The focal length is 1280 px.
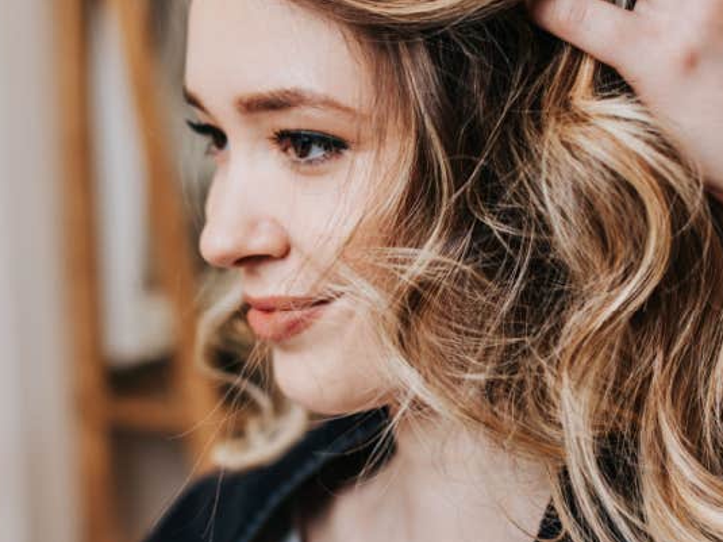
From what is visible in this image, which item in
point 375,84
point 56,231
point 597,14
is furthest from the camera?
point 56,231

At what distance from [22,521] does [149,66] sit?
2.06ft

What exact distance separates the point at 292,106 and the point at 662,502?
279 millimetres

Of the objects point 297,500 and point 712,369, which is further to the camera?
point 297,500

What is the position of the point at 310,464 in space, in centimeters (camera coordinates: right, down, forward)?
(-3, 13, 88)

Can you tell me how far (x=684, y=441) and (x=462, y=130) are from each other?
198mm

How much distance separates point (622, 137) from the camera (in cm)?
61

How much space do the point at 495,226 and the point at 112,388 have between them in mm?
1464

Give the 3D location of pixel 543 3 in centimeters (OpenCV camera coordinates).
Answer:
(9, -12, 60)

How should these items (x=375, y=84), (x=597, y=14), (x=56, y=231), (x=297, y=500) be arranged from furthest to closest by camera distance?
(x=56, y=231)
(x=297, y=500)
(x=375, y=84)
(x=597, y=14)

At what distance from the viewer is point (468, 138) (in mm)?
656

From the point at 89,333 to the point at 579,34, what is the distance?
1.34m

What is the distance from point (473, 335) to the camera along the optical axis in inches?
26.3

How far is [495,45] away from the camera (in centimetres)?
64

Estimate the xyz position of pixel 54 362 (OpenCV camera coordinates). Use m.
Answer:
(-0.42, 0.13, 1.75)

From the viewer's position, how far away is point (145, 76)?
5.47 ft

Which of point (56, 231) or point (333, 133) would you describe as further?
point (56, 231)

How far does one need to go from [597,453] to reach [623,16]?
246mm

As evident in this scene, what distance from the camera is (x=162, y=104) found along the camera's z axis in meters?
1.71

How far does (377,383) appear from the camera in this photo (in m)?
0.69

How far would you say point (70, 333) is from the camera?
5.86 ft

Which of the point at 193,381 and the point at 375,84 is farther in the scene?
the point at 193,381

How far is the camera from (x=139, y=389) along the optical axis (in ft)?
6.68
